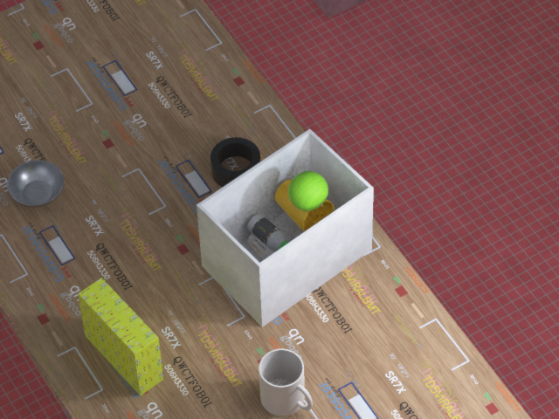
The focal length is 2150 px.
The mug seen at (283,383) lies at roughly 4.35 metres from the camera.
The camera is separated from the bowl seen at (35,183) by 4.66 metres.
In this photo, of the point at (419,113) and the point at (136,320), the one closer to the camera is the point at (136,320).
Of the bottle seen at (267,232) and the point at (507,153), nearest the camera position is the bottle seen at (267,232).
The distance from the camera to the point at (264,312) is 4.40 metres.
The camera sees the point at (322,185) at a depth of 4.38 metres.
